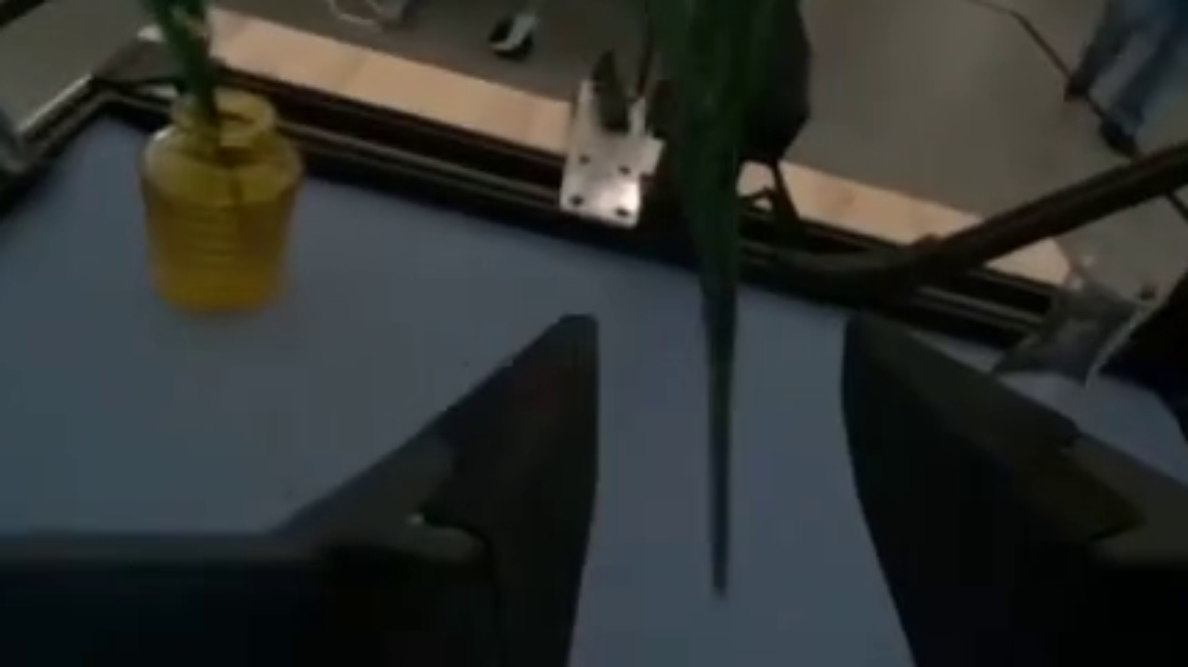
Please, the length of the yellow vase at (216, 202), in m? 0.110m
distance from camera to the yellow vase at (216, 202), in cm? 41.2cm
